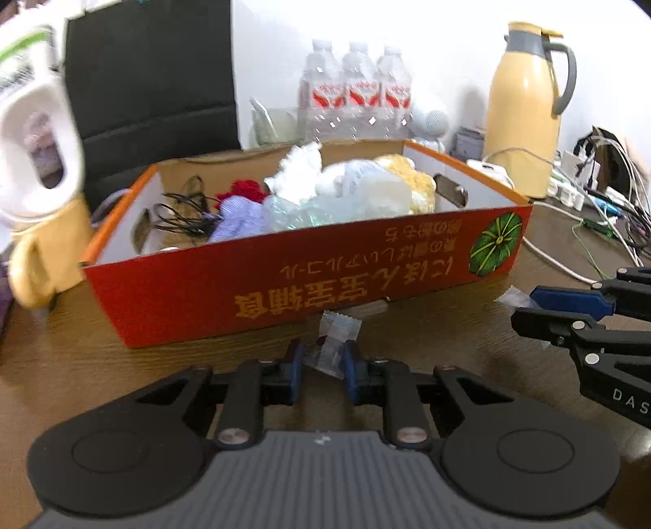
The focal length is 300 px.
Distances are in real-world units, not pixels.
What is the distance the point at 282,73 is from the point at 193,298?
1.396ft

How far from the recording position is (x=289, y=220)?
18.2 cm

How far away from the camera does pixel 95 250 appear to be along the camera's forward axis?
14.5 cm

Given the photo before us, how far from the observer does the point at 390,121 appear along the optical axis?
1.526ft

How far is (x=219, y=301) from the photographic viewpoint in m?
0.17

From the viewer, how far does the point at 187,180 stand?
0.32 m

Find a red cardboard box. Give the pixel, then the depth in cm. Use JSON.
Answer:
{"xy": [285, 281], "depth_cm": 17.3}

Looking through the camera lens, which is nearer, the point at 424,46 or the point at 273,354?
the point at 273,354

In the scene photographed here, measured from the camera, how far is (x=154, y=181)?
284 millimetres

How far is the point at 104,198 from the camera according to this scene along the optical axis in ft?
1.10

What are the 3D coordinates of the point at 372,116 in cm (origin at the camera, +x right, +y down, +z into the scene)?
(8.1, -25.9, 45.2)

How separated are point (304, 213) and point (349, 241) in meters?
0.03

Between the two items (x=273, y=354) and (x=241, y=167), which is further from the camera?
(x=241, y=167)

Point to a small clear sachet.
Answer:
[336,334]

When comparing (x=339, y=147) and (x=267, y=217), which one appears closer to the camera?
(x=267, y=217)

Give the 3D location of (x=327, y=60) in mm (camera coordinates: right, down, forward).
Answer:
(7, -336, 396)

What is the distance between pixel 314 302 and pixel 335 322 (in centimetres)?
2.2

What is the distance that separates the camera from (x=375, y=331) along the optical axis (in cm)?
19.1

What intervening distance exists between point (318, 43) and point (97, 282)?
0.45 meters
